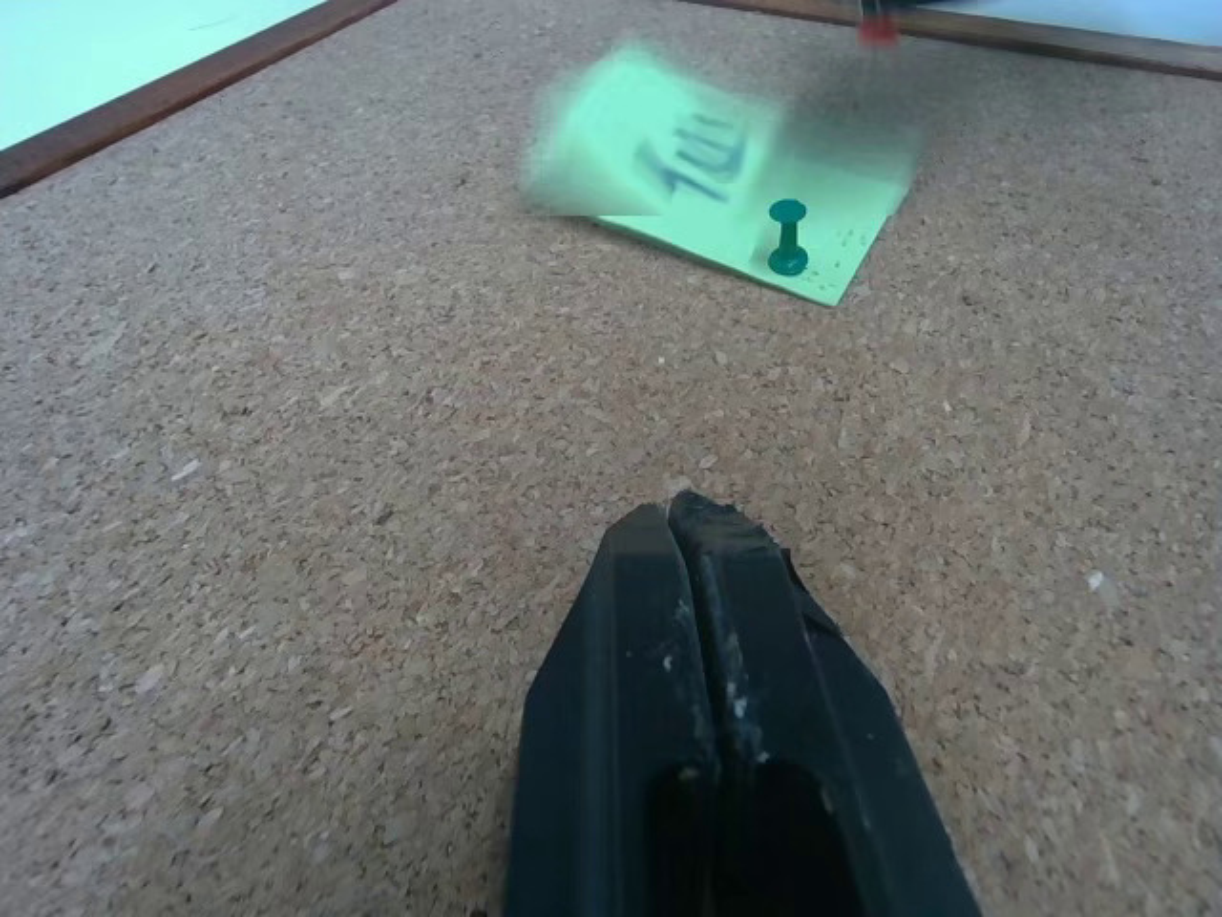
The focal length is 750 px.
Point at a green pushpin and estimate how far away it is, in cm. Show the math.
Location: (787, 262)
Edge pixels: (787, 199), (787, 276)
Size in pixels = 276 - 199 = 77 px
Actual size ≈ 1.4 cm
Distance from the camera = focal length * actual size / size in pixels = 750 * 1.4 / 77 = 13.6 cm
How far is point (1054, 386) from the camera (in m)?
0.127
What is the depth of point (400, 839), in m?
0.083
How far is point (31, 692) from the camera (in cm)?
9.5
